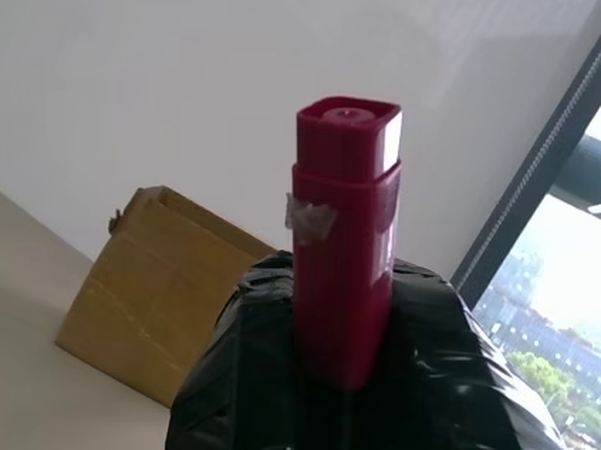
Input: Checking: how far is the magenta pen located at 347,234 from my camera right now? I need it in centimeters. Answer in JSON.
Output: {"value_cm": 6.0}
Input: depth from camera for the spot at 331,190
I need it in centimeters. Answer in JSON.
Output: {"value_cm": 5.8}
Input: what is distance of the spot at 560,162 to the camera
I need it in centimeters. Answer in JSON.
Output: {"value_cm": 76.4}
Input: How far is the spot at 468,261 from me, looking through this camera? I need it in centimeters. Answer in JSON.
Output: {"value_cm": 77.1}
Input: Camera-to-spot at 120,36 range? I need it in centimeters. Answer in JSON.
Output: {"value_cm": 79.3}
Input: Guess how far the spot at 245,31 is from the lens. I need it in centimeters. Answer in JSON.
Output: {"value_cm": 78.4}
